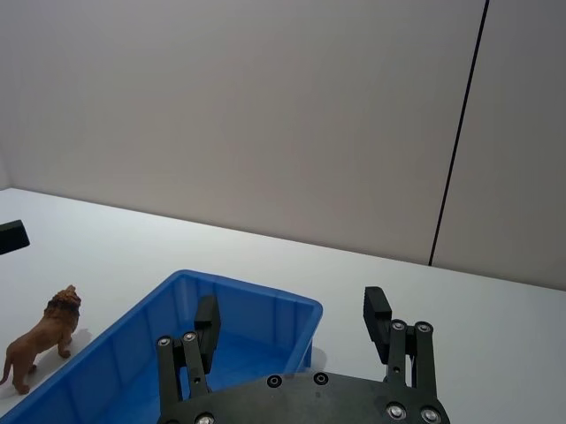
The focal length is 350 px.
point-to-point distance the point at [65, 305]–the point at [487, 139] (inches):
21.9
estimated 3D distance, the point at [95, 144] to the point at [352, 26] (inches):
21.6
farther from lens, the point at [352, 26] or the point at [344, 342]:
point at [352, 26]
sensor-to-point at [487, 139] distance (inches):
18.6
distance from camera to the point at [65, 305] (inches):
14.2
